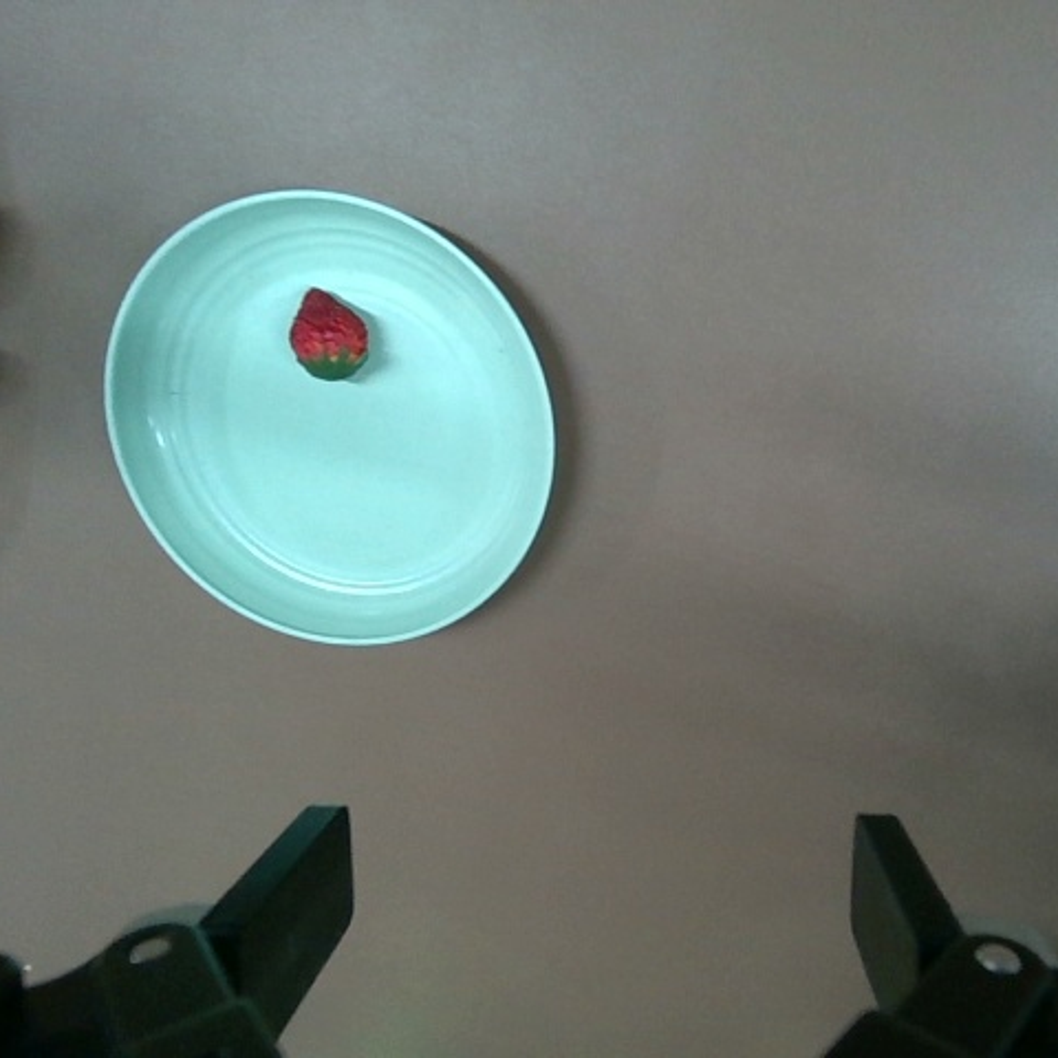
Suppose a robot drags the mint-green plate @ 358,508 a little to the right. Relative to the image, is that toward the centre or away from the centre? Answer: Toward the centre
If you stood in front of the camera facing into its lens, which hand would be on the side of the red strawberry @ 329,331: left or right? Answer: Right
